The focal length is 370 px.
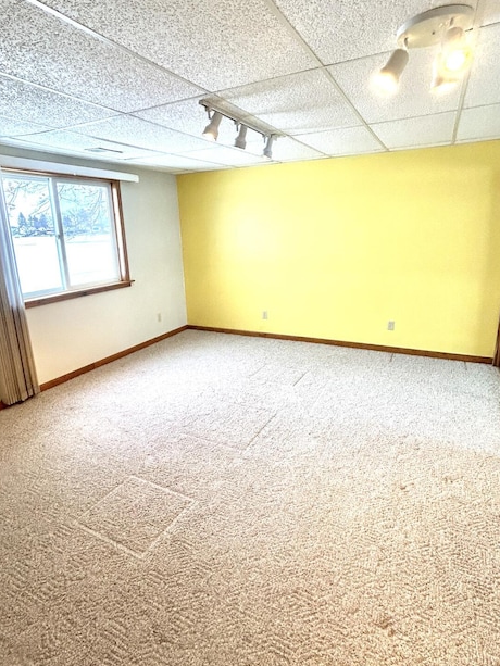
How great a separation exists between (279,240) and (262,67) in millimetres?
3012

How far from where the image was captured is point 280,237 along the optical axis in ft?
15.1

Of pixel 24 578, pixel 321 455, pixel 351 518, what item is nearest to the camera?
pixel 24 578

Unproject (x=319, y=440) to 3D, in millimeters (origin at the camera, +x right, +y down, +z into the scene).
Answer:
(486, 757, 2681)

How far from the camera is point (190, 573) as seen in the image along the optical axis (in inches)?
67.5

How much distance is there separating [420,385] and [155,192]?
12.6ft

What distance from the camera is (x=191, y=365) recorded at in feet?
13.7

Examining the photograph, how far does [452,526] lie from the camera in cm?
194

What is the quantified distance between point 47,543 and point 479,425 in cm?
290

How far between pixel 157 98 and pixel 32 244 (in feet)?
7.41

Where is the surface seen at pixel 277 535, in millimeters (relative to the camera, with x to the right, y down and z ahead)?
(135, 1013, 1912)

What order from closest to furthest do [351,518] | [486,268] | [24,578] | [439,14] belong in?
[439,14] < [24,578] < [351,518] < [486,268]

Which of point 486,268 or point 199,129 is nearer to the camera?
point 199,129

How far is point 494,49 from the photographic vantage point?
4.94ft

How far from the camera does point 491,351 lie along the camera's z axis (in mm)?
3901

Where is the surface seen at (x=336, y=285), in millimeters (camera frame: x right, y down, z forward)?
(1034, -595, 4458)

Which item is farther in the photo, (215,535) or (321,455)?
(321,455)

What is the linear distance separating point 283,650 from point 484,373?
3248 millimetres

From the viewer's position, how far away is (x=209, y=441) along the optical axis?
2710 mm

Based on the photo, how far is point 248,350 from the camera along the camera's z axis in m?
4.59

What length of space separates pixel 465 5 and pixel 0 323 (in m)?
3.60

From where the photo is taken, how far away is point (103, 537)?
6.27ft

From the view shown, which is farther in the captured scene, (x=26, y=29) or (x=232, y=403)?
(x=232, y=403)
